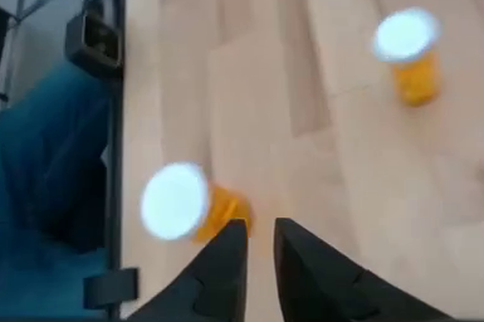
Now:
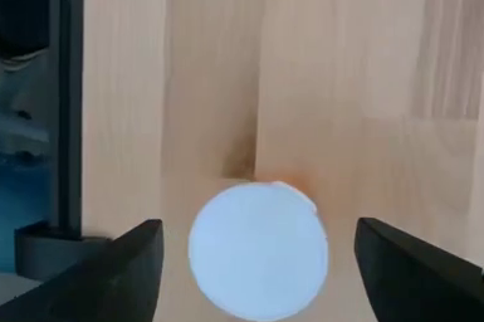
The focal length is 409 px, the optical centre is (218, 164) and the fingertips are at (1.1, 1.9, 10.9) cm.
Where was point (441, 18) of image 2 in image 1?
[297, 79]
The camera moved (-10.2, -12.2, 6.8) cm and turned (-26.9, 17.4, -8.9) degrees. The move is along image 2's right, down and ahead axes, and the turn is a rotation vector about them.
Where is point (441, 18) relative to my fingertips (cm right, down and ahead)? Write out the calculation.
In image 1: (297, 79)
Lens distortion: small
Without the rotation = (297, 79) rotated by (26.9, -17.4, 8.9) degrees = (206, -151)
Parallax in x = 206 − 441 = -235 px
Pixels from centre = 206 − 218 = -12 px
Depth = (focal length × move right − pixels from centre × move ahead) ÷ parallax = (409 × (-10.2) − (-12) × 6.8) ÷ (-235) = (-4171.8 − (-81.6)) ÷ (-235) = -4090.2 ÷ (-235) = 17.4 cm
Right of the camera = (x − centre x) × depth ÷ focal length = (441 − 218) × 17.4 ÷ 409 = 9.5 cm
Down from the camera = (y − centre y) × depth ÷ focal length = (18 − 164) × 17.4 ÷ 409 = -6.2 cm
Offset = (right, down, depth) − fingertips = (9.5, -6.2, 17.4) − (1.1, 1.9, 10.9) = (8.4, -8.1, 6.5) cm
Between the fingers? no
